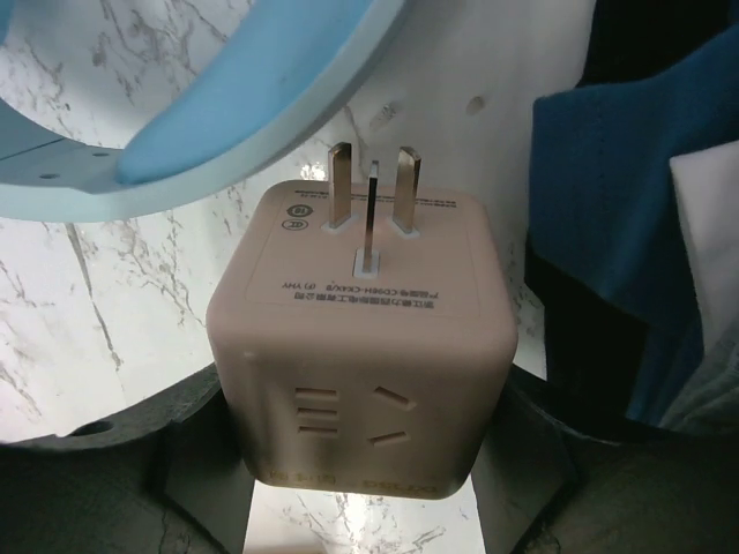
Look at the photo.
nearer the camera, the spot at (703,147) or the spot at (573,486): the spot at (573,486)
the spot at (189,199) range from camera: 102 millimetres
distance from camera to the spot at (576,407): 85 millimetres
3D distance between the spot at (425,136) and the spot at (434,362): 76 millimetres
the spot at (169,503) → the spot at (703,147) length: 115 millimetres
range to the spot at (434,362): 78 millimetres
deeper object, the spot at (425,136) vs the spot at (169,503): the spot at (425,136)
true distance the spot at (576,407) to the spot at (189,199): 92 millimetres
